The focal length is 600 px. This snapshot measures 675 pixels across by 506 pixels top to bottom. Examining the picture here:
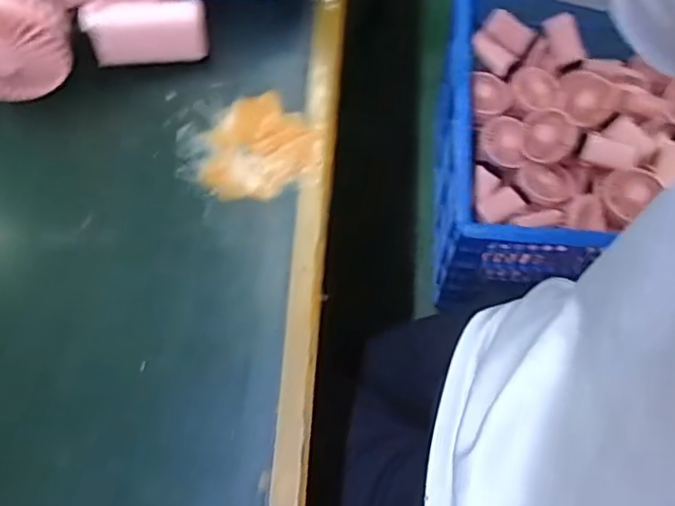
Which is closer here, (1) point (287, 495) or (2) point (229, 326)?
(1) point (287, 495)

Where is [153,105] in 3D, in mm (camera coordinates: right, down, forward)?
(-140, -113, 458)

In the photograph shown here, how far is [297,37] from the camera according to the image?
0.478 m

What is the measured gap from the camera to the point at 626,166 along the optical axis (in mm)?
837

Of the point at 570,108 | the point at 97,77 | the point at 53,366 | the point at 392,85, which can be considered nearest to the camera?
the point at 53,366

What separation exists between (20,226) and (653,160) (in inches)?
32.58

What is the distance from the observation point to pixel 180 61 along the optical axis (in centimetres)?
45.8

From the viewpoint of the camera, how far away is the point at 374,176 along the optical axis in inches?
45.14

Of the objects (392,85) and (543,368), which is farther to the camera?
(392,85)

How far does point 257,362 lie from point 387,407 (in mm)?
191

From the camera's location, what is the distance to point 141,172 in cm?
44.0

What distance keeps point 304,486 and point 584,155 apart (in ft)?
2.351

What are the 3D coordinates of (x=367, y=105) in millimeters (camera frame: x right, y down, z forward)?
(58, -278, 1105)

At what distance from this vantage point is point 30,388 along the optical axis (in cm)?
39.6

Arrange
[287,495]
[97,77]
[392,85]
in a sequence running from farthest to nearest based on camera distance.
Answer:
[392,85]
[97,77]
[287,495]

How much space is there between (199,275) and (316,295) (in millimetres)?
84

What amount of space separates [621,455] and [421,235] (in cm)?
85.4

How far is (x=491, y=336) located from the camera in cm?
50.1

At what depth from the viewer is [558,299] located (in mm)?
499

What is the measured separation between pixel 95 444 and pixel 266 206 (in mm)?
188

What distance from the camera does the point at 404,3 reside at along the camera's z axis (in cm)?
101.8

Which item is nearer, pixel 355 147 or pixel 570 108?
pixel 570 108

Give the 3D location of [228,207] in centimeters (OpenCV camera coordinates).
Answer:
(-7.8, -3.3, 42.9)
